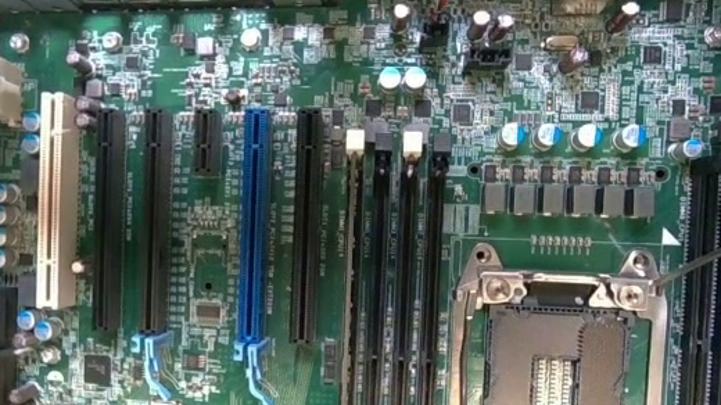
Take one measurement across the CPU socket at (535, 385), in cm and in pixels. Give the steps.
Actual size ≈ 7.8 cm
Endpoints: (449, 381), (664, 392)
Size in the image = √((664 − 449)² + (392 − 381)²) = 215 px
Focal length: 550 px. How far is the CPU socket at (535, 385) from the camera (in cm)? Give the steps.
Distance from the camera = focal length × actual size ÷ size in the image = 550 × 7.8 ÷ 215 = 20.0 cm
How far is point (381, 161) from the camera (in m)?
0.198
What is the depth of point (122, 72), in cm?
22.6
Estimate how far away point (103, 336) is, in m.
0.230
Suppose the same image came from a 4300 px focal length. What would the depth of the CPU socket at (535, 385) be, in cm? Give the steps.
Distance from the camera = focal length × actual size ÷ size in the image = 4300 × 7.8 ÷ 215 = 156.0 cm
